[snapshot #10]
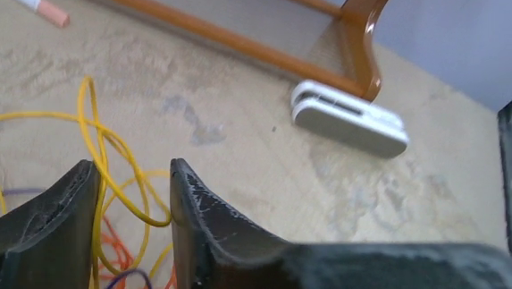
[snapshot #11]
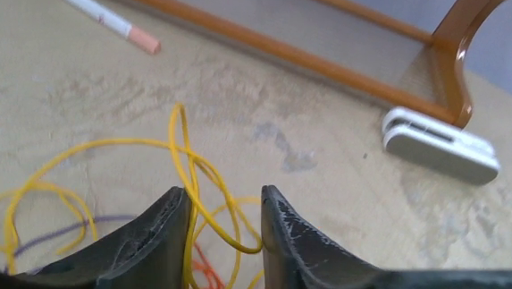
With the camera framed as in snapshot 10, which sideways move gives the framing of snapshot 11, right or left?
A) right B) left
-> B)
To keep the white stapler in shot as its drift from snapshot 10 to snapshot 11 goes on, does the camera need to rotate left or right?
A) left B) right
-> B)
